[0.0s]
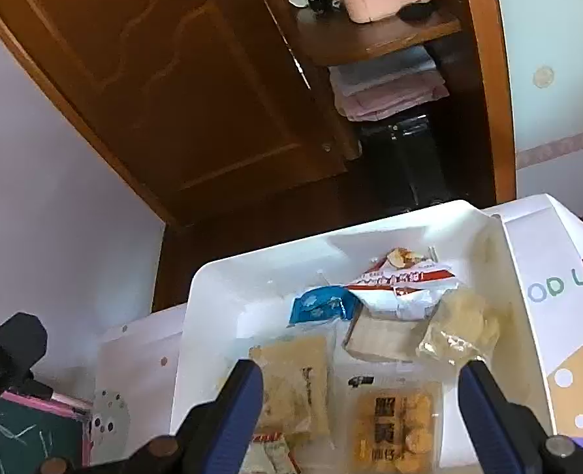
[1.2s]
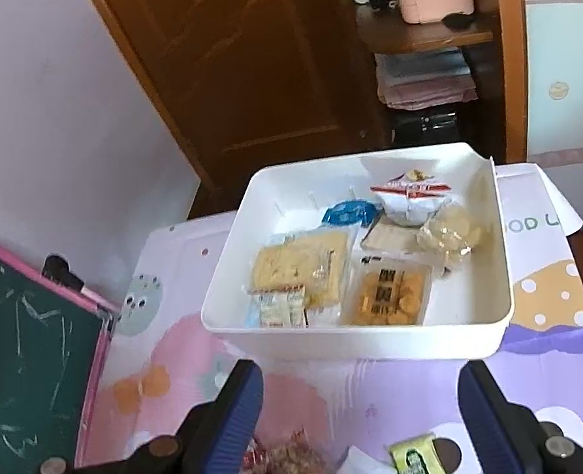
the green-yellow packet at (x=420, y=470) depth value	29.9 cm
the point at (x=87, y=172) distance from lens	122.8 cm
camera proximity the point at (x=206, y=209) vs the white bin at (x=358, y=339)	the white bin at (x=358, y=339)
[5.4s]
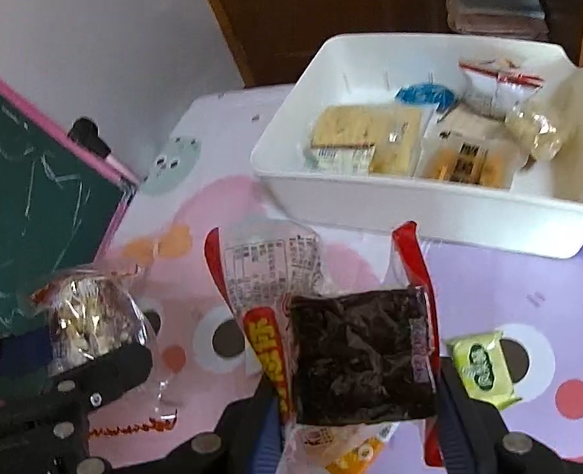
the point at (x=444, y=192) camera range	28.4 cm
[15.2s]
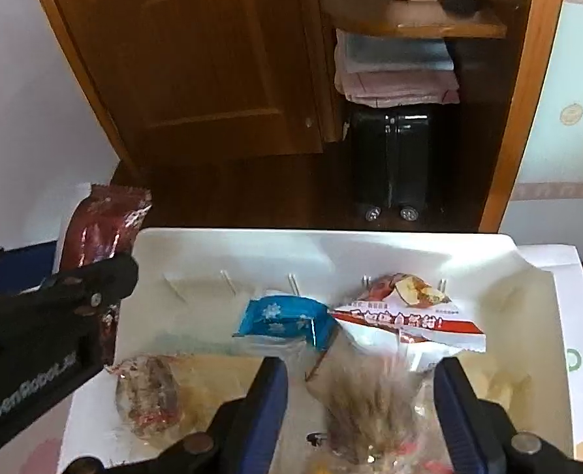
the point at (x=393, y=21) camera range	56.6 cm
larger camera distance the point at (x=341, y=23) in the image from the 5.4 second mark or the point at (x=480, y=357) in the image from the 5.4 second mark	the point at (x=341, y=23) in the image from the 5.4 second mark
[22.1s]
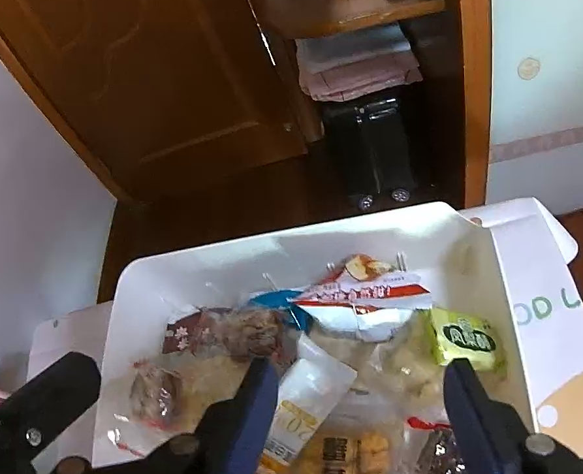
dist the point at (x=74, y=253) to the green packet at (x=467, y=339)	138.7 cm
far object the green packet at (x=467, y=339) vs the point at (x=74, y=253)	the point at (x=74, y=253)
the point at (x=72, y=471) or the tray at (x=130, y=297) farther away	the tray at (x=130, y=297)
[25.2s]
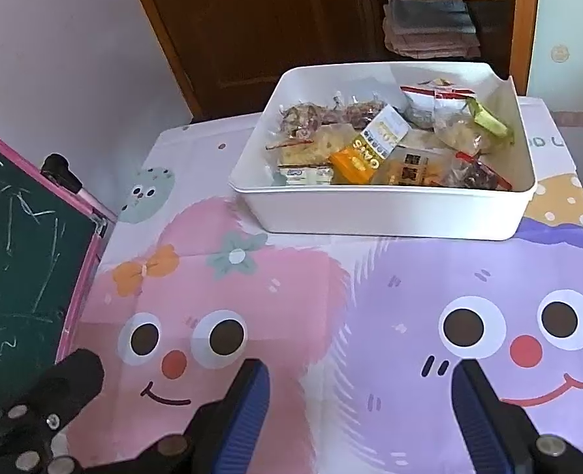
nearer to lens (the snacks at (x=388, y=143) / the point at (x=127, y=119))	the snacks at (x=388, y=143)
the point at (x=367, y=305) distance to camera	39.4 cm
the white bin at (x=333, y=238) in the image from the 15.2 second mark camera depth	26.9 cm
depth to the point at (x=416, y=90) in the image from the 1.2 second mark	106.6 cm
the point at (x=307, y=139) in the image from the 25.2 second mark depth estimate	46.4 cm
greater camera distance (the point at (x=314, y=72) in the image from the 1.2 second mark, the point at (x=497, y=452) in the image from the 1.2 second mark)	the point at (x=314, y=72) in the image from the 1.2 second mark
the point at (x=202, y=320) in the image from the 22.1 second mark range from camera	34.9 cm
